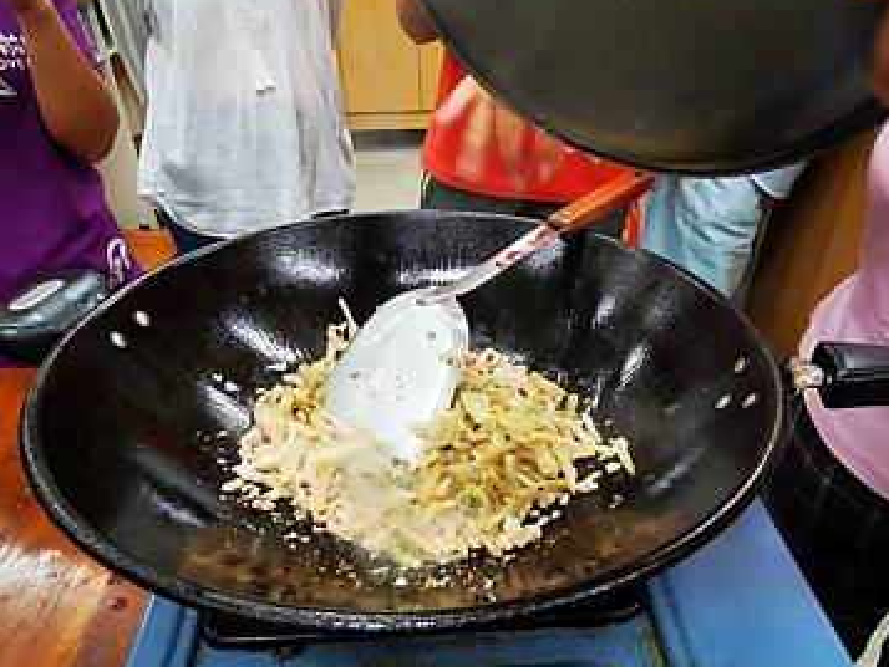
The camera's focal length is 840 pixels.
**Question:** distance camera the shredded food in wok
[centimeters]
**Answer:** 47.2 cm

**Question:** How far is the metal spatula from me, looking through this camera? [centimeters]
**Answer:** 52.1 cm

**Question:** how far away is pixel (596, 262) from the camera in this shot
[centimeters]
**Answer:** 55.3 cm

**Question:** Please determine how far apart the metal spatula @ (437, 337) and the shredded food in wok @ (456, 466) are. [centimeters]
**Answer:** 9.1 cm

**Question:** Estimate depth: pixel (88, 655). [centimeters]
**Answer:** 41.9 cm

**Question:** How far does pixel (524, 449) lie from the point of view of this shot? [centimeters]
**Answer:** 47.6 cm

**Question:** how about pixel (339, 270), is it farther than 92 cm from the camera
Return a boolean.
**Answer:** false

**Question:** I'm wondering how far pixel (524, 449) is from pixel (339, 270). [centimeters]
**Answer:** 20.0 cm

